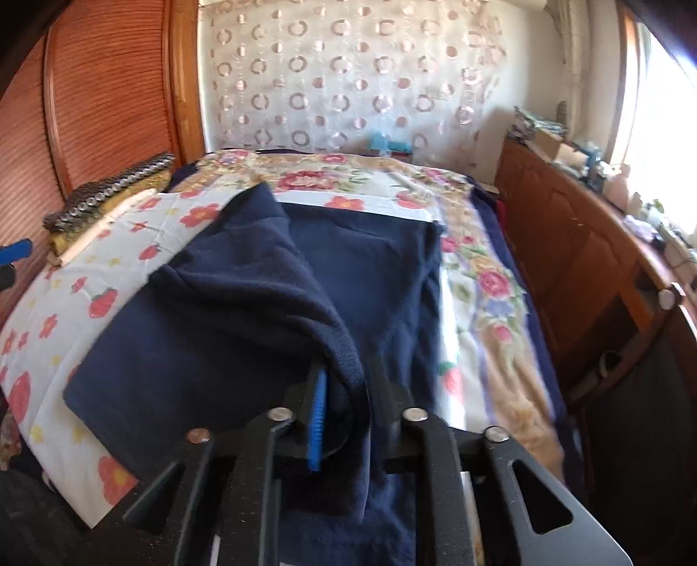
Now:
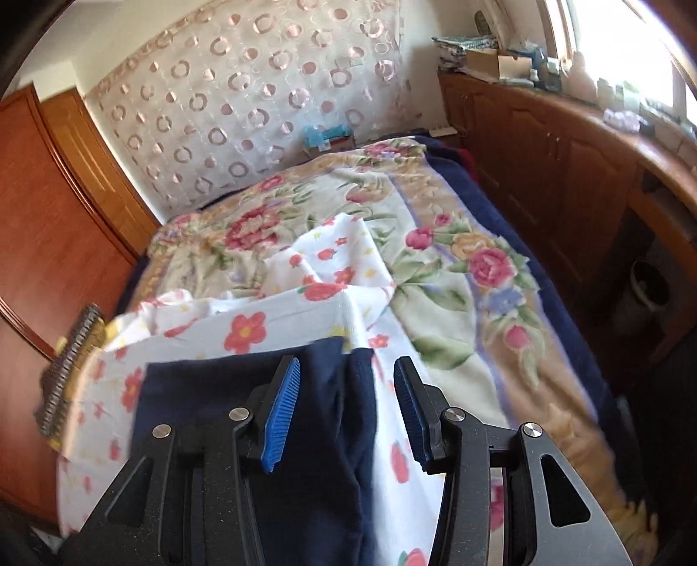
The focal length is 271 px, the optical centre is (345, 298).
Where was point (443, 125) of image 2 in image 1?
[489, 182]
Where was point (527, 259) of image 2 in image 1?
[524, 292]
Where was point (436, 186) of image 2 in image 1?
[471, 217]
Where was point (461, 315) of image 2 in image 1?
[463, 304]
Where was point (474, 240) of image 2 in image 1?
[487, 262]
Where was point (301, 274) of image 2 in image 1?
hidden
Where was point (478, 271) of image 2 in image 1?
[484, 282]
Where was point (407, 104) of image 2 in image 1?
[468, 151]
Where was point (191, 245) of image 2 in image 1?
[242, 174]
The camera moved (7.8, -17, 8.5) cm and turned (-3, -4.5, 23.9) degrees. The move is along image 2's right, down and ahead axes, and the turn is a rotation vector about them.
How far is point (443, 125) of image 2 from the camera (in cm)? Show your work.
Match in image 1: (489, 182)
Lens distortion: too large to triangulate
Depth by eye ≈ 151.6 cm
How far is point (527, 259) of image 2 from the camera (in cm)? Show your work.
Match in image 1: (524, 292)
Lens distortion: too large to triangulate
Depth by eye ≈ 50.0 cm
